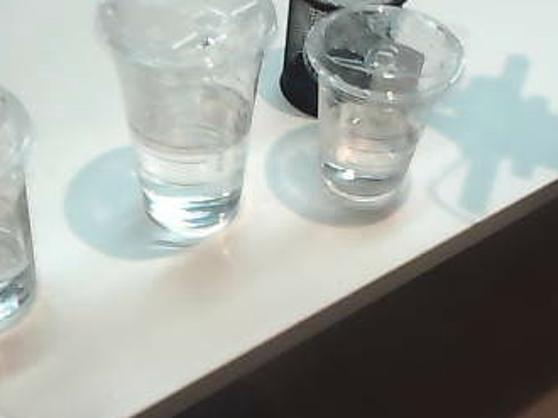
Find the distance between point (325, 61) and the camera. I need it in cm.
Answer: Roughly 45.2 centimetres.
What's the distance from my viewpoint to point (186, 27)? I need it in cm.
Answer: I'd say 39.8 centimetres.
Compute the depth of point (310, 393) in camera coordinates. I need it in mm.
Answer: The depth is 1247 millimetres.
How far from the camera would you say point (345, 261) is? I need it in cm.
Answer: Looks like 48.9 centimetres.
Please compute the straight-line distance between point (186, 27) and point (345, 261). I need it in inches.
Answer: Around 7.1 inches, point to point.
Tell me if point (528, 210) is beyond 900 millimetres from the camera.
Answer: No
